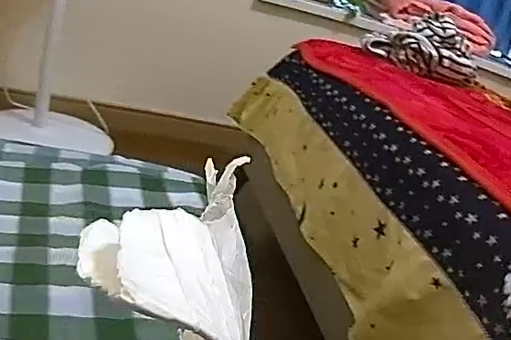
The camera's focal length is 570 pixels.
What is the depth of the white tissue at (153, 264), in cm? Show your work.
Physical size: about 4.2 cm
Edges: (78, 267), (247, 262)
Size in pixels = sqrt((247 - 78)^2 + (267 - 262)^2) = 169 px
Distance = focal length * physical size / size in pixels = 570 * 4.2 / 169 = 14.2 cm
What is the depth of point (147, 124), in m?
1.650
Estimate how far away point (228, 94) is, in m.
1.690
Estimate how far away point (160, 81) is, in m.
1.615
